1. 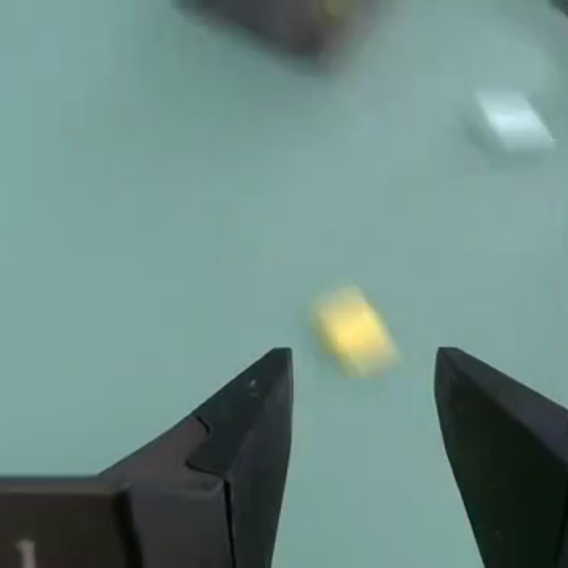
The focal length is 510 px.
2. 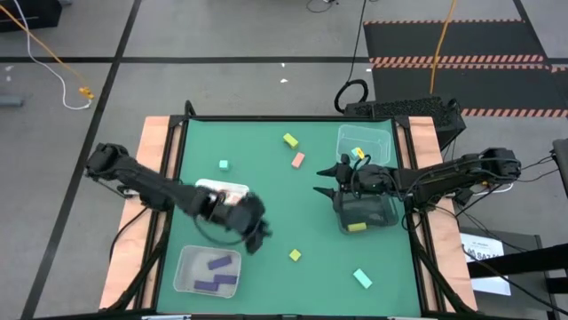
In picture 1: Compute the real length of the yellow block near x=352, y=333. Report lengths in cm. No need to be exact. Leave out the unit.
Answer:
5
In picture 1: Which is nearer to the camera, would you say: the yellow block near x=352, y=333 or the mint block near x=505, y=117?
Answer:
yellow block
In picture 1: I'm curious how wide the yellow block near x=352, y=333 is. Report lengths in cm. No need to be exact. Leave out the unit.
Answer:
4
